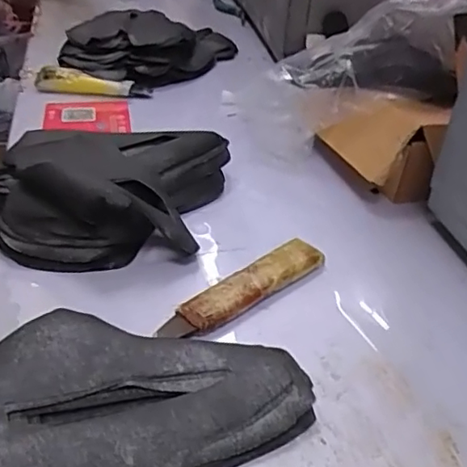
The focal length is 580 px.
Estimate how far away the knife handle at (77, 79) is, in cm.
87.0
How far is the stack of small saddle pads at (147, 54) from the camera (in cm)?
97.4
